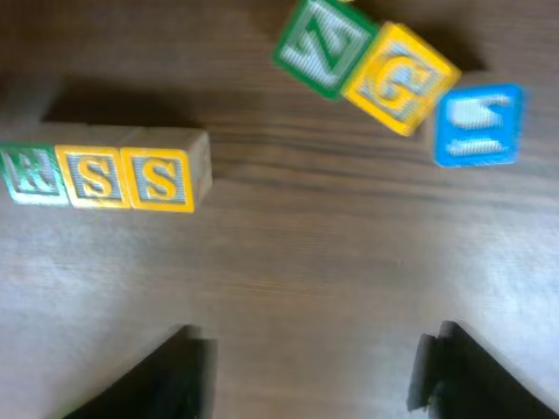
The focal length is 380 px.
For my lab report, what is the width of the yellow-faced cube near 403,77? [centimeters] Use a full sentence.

The real width of the yellow-faced cube near 403,77 is roughly 3.3 centimeters.

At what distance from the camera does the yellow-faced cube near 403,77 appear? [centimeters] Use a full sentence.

In camera coordinates, the yellow-faced cube near 403,77 has a depth of 14.0 centimeters.

